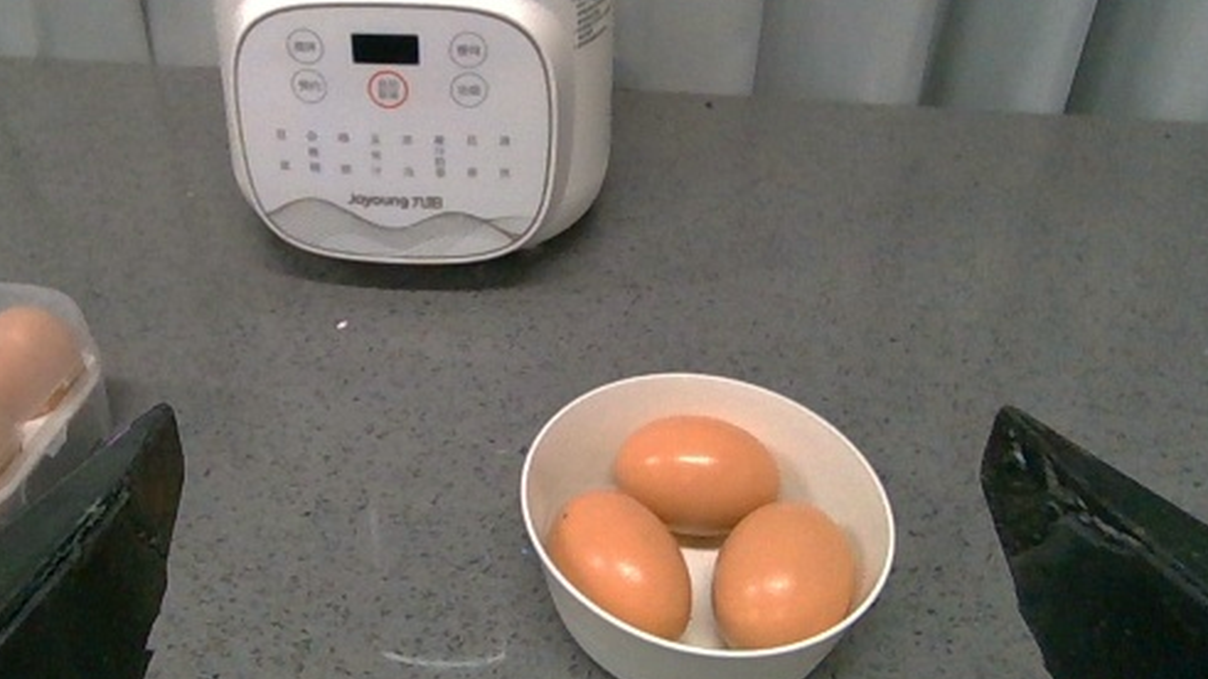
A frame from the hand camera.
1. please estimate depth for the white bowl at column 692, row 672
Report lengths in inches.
11.2
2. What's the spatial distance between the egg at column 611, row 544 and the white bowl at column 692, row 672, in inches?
1.7
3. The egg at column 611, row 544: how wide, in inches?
1.3
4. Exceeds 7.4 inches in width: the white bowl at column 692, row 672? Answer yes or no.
No
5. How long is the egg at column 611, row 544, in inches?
2.0
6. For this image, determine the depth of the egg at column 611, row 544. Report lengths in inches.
12.2
